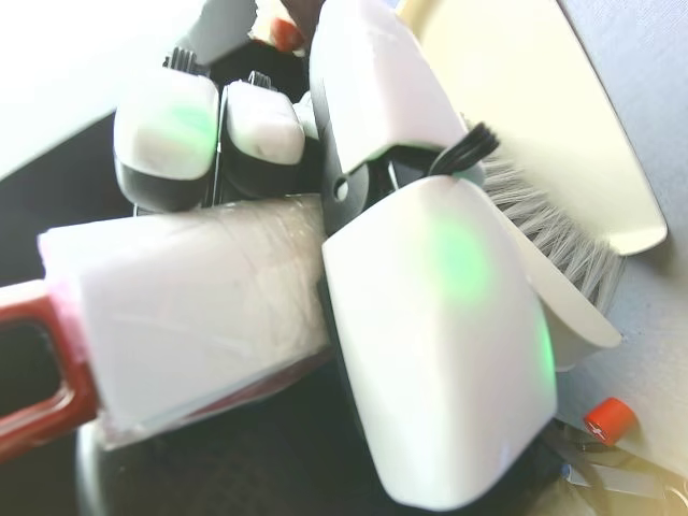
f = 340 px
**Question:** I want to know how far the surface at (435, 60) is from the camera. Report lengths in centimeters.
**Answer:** 21.3 cm

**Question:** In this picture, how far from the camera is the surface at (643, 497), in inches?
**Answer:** 12.7 in

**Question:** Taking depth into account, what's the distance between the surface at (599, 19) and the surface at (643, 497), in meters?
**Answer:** 0.432 m

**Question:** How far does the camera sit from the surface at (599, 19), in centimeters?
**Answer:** 12.3 cm

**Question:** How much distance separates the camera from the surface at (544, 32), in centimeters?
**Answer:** 14.5 cm

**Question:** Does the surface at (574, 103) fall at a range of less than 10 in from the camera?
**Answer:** yes

